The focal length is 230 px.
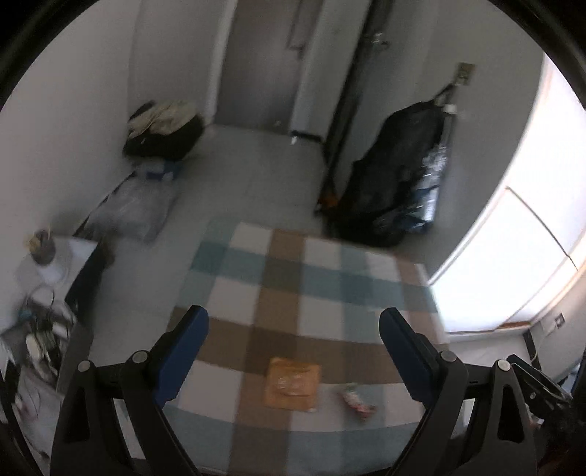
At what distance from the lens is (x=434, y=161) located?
41.5 cm

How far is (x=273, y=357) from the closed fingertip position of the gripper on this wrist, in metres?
0.153

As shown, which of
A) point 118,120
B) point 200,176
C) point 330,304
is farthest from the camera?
point 200,176

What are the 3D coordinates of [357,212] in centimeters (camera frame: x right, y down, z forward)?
(16.9, -9.7, 56.4)

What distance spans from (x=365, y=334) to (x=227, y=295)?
0.202m

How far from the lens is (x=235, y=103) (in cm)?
199.0

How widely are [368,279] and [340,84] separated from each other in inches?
87.94

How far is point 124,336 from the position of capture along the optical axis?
0.541 m

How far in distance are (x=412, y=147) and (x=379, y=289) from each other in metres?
0.326

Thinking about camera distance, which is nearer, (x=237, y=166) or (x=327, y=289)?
(x=327, y=289)

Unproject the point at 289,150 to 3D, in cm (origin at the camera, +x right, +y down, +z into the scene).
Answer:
(-3.0, -90.3, 191.1)

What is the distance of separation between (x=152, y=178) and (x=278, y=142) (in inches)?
49.98

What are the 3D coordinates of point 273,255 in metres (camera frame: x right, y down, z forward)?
(-0.031, 0.009, 0.363)

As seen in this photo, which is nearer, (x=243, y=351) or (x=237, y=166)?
(x=243, y=351)

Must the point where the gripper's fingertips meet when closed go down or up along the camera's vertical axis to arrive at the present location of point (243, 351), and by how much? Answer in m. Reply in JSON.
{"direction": "down", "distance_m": 0.086}

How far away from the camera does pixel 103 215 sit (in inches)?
27.18

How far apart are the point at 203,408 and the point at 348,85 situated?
2342mm

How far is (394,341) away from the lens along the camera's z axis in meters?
0.087

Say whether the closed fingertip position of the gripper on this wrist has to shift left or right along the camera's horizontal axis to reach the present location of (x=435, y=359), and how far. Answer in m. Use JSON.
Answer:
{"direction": "right", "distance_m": 0.054}

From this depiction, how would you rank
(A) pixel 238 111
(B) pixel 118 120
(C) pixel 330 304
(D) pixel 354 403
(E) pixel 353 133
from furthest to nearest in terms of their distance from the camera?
1. (A) pixel 238 111
2. (E) pixel 353 133
3. (B) pixel 118 120
4. (C) pixel 330 304
5. (D) pixel 354 403

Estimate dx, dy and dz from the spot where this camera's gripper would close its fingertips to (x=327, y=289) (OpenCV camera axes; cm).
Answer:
(5.4, 2.6, 21.0)

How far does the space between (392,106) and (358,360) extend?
89.2 centimetres

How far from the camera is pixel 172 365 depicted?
0.222 ft

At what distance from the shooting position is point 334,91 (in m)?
1.849

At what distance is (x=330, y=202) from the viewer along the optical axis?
3.952 feet

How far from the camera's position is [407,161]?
0.443m

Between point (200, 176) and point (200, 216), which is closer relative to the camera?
point (200, 216)
